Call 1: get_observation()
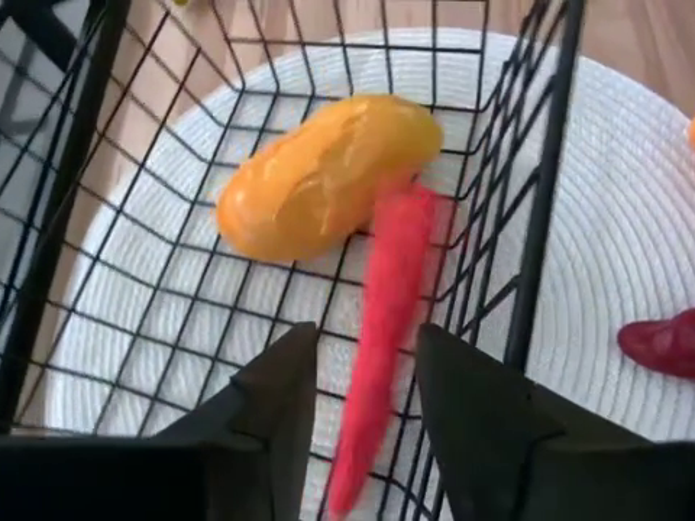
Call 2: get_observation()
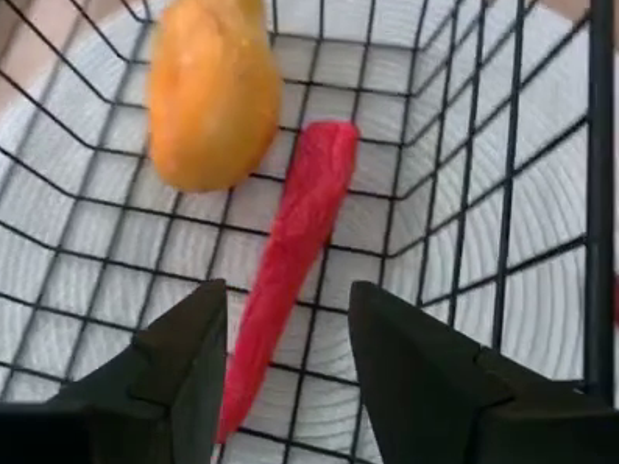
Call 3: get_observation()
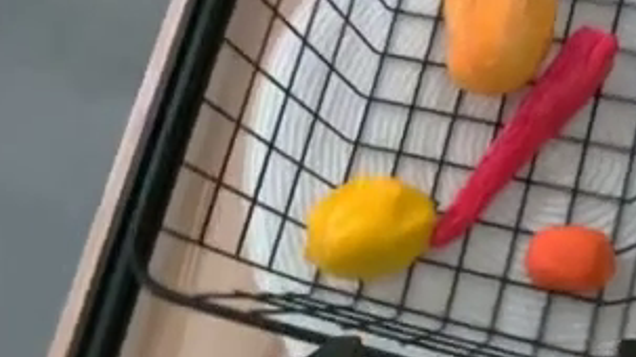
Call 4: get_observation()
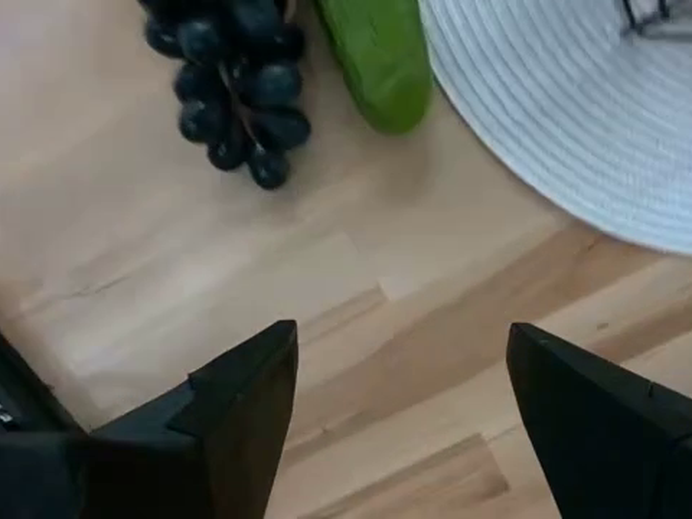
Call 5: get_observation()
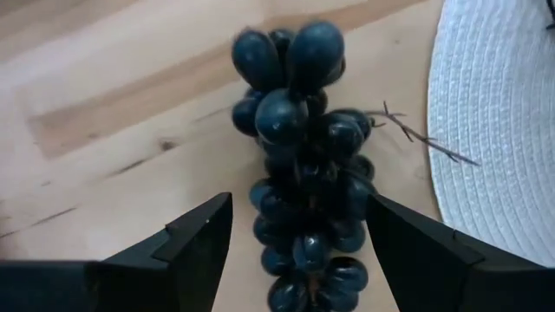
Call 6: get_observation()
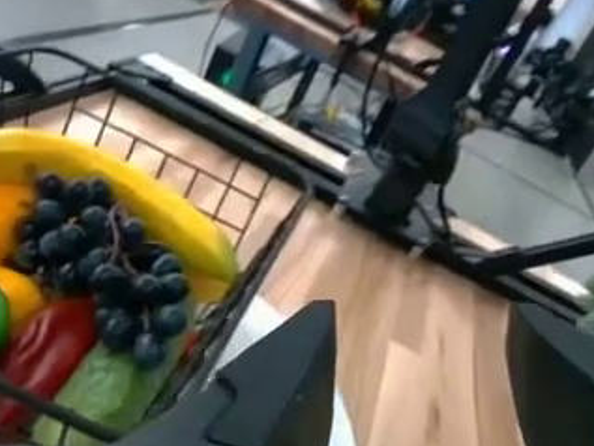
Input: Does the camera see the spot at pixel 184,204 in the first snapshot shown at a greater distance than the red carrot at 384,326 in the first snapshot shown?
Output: Yes
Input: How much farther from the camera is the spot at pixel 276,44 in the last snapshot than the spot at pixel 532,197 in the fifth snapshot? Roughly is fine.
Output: 165 cm
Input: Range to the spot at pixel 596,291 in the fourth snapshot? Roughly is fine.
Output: 22 cm
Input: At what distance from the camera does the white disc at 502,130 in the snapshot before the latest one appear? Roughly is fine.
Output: 15 cm
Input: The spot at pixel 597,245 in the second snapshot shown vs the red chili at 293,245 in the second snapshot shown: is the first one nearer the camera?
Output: Yes
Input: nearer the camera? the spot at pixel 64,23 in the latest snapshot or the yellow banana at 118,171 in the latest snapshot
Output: The yellow banana at 118,171 in the latest snapshot
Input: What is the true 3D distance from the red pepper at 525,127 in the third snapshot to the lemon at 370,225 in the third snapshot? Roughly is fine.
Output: 9 cm
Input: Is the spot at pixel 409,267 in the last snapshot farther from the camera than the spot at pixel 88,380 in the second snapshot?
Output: Yes
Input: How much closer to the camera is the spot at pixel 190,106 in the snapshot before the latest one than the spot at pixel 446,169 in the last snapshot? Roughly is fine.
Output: 55 cm
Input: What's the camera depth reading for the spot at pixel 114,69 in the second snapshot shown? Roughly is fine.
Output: 26 cm
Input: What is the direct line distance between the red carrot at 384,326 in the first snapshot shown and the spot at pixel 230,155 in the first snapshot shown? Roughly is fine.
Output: 14 cm
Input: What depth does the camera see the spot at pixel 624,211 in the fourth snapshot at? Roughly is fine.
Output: 21 cm
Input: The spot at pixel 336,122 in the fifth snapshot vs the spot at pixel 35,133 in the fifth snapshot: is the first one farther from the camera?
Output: No
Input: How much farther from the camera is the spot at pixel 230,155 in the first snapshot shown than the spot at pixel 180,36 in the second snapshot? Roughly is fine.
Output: 7 cm
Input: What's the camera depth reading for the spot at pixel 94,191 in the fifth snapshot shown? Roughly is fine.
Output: 15 cm
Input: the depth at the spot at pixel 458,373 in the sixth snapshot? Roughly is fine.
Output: 55 cm
